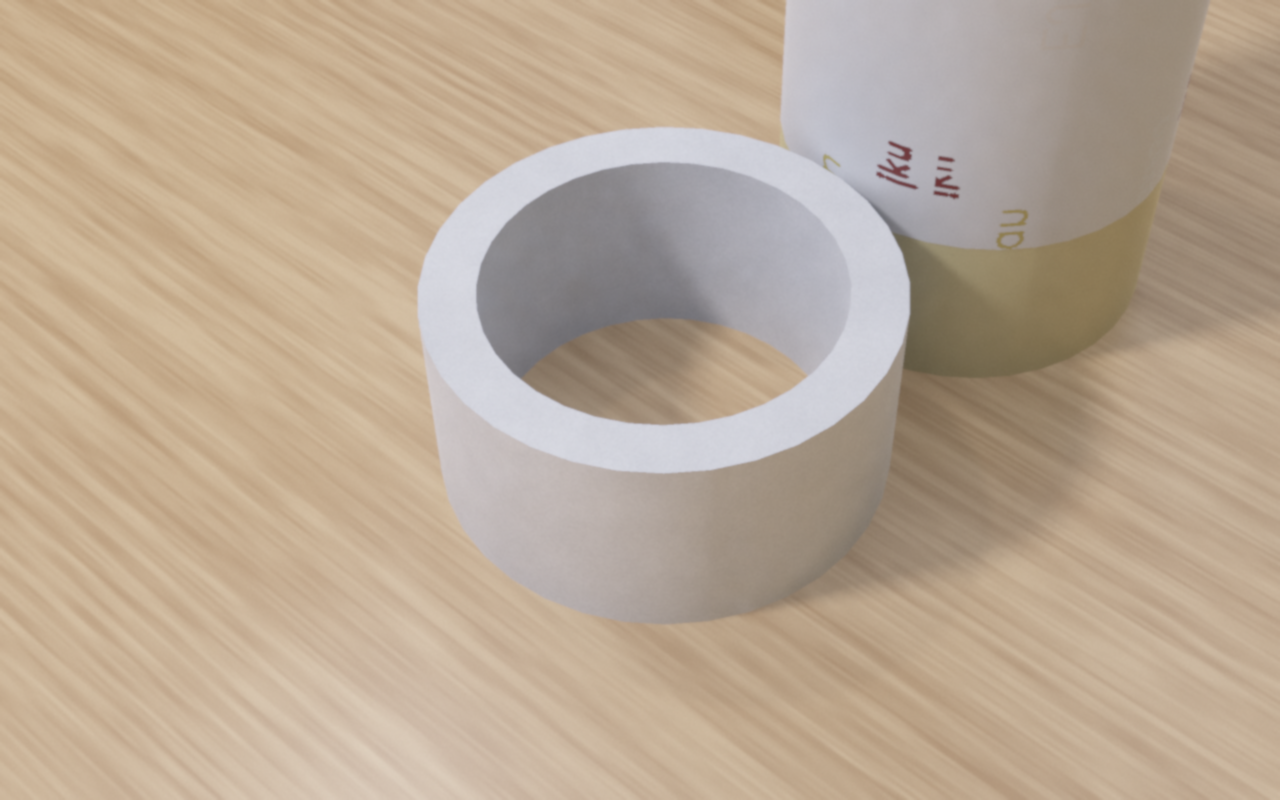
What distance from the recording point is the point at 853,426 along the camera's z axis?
0.349 meters

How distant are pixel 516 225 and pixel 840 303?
70mm

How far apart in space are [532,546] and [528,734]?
0.037m

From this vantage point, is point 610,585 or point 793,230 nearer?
point 610,585

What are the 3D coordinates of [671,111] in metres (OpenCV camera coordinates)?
(0.008, -0.076, 0.480)

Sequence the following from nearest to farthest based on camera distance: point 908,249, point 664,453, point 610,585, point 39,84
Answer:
point 664,453
point 610,585
point 908,249
point 39,84

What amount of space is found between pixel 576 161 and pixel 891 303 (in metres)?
0.078

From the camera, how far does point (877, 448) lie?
0.367 metres

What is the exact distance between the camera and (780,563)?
1.194 ft

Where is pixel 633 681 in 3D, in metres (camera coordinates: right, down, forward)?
(-0.001, 0.056, 0.361)

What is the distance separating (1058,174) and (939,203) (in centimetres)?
2.5

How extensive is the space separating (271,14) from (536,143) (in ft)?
0.316

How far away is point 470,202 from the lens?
0.385 meters

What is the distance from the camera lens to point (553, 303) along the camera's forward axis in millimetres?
412

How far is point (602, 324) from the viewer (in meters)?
0.426

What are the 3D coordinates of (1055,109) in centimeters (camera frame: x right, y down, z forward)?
(8.2, -5.7, 35.7)

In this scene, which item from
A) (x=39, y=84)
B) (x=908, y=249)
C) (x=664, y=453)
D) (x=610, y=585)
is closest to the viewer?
(x=664, y=453)

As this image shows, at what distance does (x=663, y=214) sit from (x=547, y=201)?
0.029 meters

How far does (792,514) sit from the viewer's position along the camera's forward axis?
354mm

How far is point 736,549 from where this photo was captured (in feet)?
1.164

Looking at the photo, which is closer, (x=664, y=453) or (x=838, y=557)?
(x=664, y=453)

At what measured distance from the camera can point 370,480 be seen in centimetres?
39.7
